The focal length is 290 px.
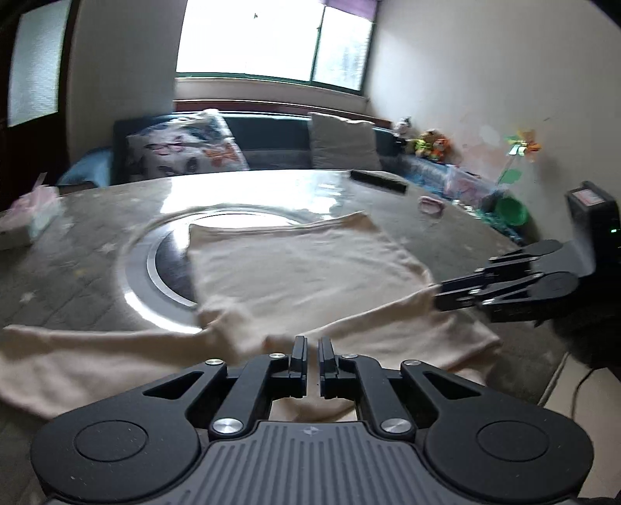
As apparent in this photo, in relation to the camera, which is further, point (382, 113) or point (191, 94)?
point (382, 113)

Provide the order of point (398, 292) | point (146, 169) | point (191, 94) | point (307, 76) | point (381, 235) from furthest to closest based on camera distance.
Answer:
point (307, 76) → point (191, 94) → point (146, 169) → point (381, 235) → point (398, 292)

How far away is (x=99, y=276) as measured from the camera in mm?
267

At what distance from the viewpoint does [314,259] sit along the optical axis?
1.193 ft

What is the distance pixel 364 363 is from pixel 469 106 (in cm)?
261.0

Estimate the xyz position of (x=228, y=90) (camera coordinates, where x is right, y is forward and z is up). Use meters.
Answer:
(-0.789, 2.210, 1.695)

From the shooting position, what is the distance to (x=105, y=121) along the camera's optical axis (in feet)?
4.543

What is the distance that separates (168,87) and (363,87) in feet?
7.646

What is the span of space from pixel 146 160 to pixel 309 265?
57.57 inches

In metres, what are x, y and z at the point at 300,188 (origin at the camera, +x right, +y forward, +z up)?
(-0.026, 0.599, 0.181)

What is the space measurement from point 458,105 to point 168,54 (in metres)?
2.324

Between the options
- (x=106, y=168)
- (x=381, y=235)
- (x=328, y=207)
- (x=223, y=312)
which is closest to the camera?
(x=223, y=312)

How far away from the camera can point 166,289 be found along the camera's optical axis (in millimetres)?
277

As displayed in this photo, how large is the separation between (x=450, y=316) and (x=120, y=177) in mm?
1818

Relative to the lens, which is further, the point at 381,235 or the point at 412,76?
the point at 412,76

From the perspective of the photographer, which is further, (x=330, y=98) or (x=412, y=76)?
(x=330, y=98)

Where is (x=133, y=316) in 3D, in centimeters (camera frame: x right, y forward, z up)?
(-17.1, 23.4, -4.1)

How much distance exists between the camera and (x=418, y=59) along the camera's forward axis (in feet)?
6.947

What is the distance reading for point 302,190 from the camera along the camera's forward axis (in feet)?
1.951

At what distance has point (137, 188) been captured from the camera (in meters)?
0.493

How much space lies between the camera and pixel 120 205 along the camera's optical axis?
424mm

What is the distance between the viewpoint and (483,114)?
1765 mm

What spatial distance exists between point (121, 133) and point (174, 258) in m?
1.734
